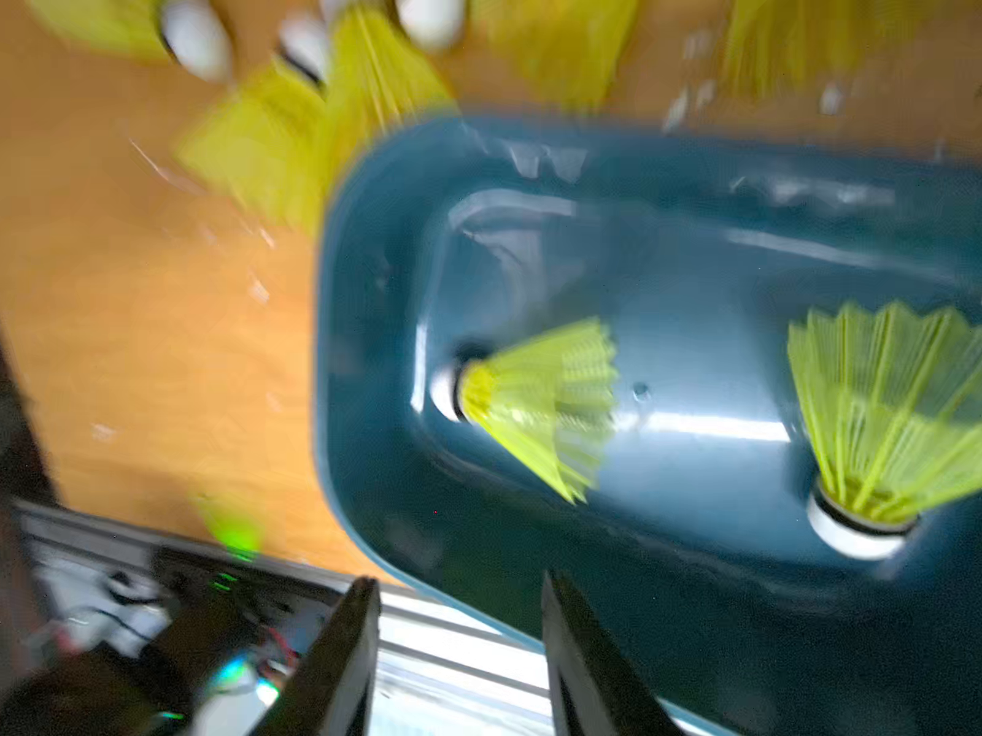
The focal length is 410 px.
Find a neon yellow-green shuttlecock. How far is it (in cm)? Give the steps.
Pixel: (916, 389)
Edge pixels: (909, 309), (914, 515)
Apparent span = √((914 - 909)² + (515 - 309)²) = 206 px
Real span ≈ 6.3 cm
Distance from the camera = focal length · real span / apparent span = 410 · 6.3 / 206 = 12.5 cm
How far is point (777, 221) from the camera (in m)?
0.142
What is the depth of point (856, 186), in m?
0.095
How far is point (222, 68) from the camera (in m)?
0.217
